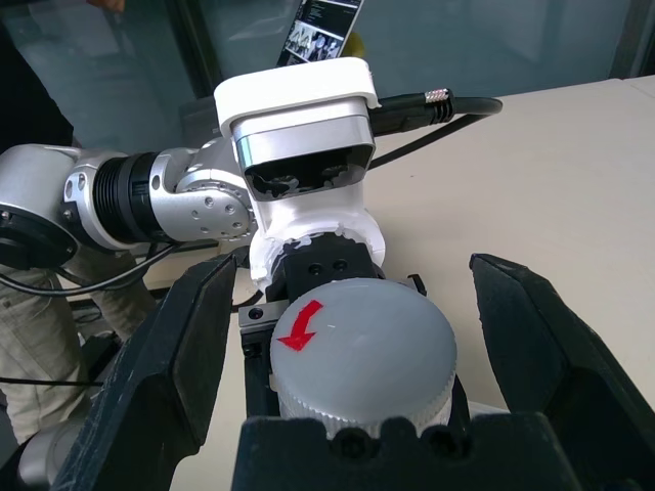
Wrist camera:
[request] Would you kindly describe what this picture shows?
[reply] A dark gripper is positioned around a pale, round lid-like object with a red arrow on it, in front of a white and silver robot arm beside a light-coloured table, with part of a person visible at the left.
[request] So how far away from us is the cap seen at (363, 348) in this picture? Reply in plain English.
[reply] 10.1cm or so.
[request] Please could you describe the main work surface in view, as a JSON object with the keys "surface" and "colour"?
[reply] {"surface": "table", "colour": "cream"}
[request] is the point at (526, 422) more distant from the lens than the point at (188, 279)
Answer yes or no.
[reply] no
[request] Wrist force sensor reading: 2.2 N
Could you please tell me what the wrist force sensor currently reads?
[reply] It reads 2.2 N.
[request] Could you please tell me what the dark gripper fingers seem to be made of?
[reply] They seem to be made of a hard, matte black plastic.
